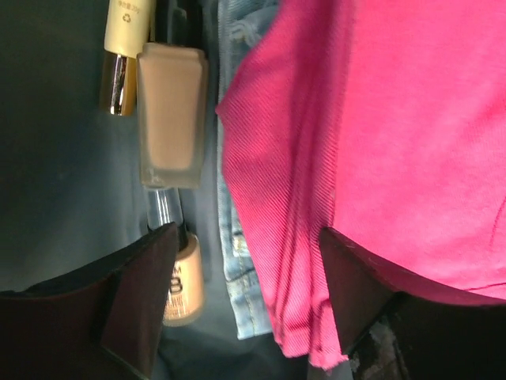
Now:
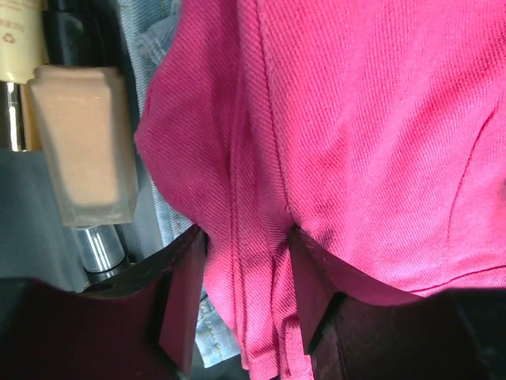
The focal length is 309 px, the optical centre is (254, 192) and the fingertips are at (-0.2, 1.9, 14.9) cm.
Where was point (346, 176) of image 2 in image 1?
[400, 167]
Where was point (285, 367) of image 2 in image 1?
[316, 344]
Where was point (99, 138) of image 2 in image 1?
[185, 109]
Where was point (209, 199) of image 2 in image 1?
[267, 170]
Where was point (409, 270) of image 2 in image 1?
[448, 268]
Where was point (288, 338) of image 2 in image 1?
[324, 317]
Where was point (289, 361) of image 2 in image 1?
[322, 338]
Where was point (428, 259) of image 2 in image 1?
[468, 259]
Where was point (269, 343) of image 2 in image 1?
[304, 320]
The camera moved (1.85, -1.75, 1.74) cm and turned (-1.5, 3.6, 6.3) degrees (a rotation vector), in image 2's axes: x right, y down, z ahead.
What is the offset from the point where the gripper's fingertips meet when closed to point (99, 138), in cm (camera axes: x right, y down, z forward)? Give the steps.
In image 1: (185, 109)
Lens distortion: small
With the camera's turn undone = (185, 109) rotated by (1.5, -3.6, -6.3) degrees = (154, 108)
Shift in x = 154 - 99 = 55 px
Pixels from centre = 154 - 254 = -100 px
Depth = (focal length * move right - pixels from centre * move ahead) / shift = (309 * 1.85 - (-100) * 1.74) / 55 = (571.65 - (-174)) / 55 = 745.65 / 55 = 13.6 cm
Right of the camera = (x - centre x) * depth / focal length = (99 - 254) * 13.6 / 309 = -6.8 cm
Down from the camera = (y - centre y) * depth / focal length = (138 - 192) * 13.6 / 309 = -2.4 cm
Offset = (right, down, depth) - fingertips = (-6.8, -2.4, 13.6) - (-0.2, 1.9, 14.9) = (-6.6, -4.3, -1.3) cm
Between the fingers? no
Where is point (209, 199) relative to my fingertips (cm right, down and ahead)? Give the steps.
In image 1: (267, 170)
Lens distortion: small
With the camera's turn undone = (267, 170) rotated by (1.5, -3.6, -6.3) degrees = (245, 162)
Shift in y = 162 - 199 = -37 px
Pixels from centre = 162 - 192 = -30 px
Depth = (focal length * move down - pixels from centre * move ahead) / shift = (309 * (-1.75) - (-30) * 1.74) / (-37) = (-540.75 - (-52.2)) / (-37) = -488.55 / (-37) = 13.2 cm
Right of the camera = (x - centre x) * depth / focal length = (209 - 254) * 13.2 / 309 = -1.9 cm
Down from the camera = (y - centre y) * depth / focal length = (199 - 192) * 13.2 / 309 = 0.3 cm
Offset = (right, down, depth) - fingertips = (-1.9, 0.3, 13.2) - (-0.2, 1.9, 14.9) = (-1.7, -1.6, -1.7) cm
Between the fingers? no
